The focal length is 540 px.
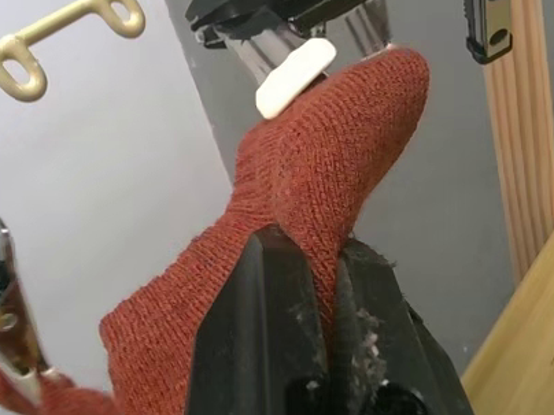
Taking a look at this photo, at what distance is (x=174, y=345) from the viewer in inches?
3.88

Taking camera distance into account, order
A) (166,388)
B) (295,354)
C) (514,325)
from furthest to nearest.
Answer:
(514,325)
(166,388)
(295,354)

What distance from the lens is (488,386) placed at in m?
0.364

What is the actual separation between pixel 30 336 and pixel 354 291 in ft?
0.487

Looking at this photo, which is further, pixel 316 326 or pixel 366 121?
pixel 366 121

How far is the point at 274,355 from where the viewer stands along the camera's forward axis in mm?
63

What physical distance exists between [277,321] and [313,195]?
0.032m

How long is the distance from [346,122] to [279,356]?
0.175 feet

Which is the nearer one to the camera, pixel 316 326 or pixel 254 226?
pixel 316 326

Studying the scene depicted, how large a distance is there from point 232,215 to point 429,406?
0.060 m

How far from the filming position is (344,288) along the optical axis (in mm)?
79

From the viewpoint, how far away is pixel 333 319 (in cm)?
7.7

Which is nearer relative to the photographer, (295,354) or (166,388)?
(295,354)

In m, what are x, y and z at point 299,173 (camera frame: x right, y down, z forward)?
(0.004, -0.006, 0.097)

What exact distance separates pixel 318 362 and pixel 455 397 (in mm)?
18

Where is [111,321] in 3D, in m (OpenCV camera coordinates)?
(-0.033, 0.023, 0.107)

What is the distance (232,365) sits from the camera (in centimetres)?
6.4

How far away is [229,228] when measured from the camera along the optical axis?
0.108 meters

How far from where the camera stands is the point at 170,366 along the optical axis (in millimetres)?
98

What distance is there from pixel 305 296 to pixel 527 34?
406 millimetres

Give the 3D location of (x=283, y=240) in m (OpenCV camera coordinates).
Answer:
(0.001, 0.005, 0.086)

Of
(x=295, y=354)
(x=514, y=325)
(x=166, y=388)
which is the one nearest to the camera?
(x=295, y=354)

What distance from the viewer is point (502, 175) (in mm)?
497
